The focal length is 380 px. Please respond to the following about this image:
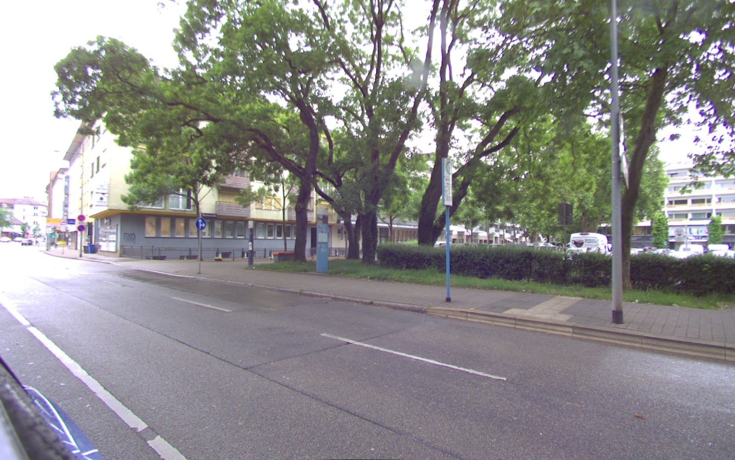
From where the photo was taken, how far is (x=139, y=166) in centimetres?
2698

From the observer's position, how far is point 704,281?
10.4 metres

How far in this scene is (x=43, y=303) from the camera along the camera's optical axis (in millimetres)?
8894

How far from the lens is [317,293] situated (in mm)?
11491

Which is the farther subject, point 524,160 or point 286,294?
point 524,160

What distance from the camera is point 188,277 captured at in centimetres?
1695

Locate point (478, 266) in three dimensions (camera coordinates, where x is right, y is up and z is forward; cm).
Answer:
(444, -139, 1449)

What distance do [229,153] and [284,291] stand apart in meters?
14.8

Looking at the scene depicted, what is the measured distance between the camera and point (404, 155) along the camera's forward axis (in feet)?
78.5

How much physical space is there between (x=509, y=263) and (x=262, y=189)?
28177 millimetres

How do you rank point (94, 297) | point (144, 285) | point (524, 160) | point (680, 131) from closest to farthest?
point (94, 297) → point (144, 285) → point (680, 131) → point (524, 160)

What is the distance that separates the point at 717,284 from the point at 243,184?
36.7m

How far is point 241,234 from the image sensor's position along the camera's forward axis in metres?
41.1

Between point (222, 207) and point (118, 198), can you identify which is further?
point (222, 207)

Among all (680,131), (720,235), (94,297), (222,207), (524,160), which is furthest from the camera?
(720,235)

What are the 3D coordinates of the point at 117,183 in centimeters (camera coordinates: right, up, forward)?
(-1981, 357, 3100)

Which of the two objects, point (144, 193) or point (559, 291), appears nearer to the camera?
point (559, 291)

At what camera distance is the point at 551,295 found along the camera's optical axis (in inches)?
388

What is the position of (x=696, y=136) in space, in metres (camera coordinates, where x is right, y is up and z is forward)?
(11.22, 3.01, 12.78)

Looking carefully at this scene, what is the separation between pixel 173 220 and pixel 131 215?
354cm

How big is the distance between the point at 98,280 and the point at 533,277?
1642 centimetres

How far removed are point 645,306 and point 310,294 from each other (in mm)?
8290

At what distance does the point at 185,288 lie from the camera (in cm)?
1282
